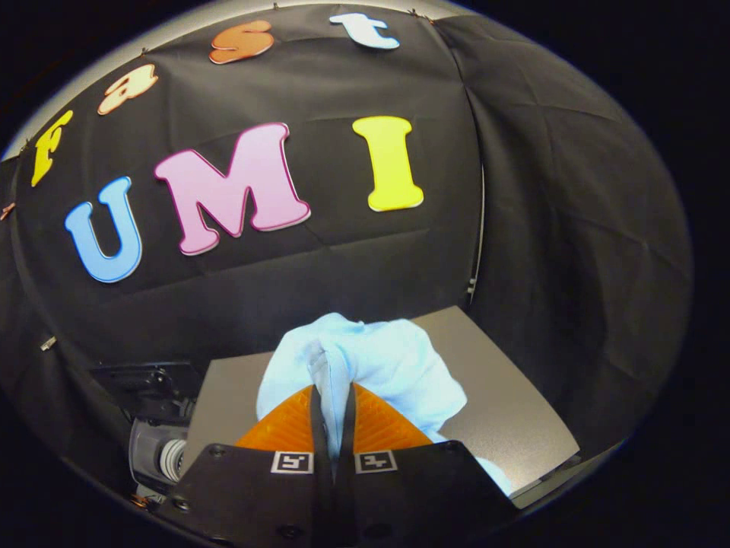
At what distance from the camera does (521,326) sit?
655 mm

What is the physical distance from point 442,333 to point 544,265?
47.6 centimetres

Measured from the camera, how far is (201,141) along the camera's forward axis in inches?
16.17

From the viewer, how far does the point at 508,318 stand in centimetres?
69.7

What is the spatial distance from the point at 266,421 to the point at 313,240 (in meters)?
0.546

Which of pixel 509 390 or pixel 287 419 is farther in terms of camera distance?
pixel 509 390

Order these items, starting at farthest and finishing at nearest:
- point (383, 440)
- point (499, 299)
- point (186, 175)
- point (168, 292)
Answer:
point (499, 299) → point (168, 292) → point (186, 175) → point (383, 440)

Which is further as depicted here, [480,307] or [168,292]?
[480,307]

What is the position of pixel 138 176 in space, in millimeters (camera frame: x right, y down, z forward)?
(-551, -295, 378)

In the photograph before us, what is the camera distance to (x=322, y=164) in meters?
0.528

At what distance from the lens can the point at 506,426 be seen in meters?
0.159

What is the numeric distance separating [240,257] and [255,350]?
1.098 ft

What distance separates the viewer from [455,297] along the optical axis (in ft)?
2.658

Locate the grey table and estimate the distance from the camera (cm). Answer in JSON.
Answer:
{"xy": [512, 411], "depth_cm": 17.2}

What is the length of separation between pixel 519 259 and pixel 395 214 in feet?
1.253

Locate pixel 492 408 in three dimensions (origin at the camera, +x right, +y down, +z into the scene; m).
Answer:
(0.127, 0.143, 0.182)

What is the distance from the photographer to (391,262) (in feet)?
2.235

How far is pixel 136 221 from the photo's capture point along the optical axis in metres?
0.420
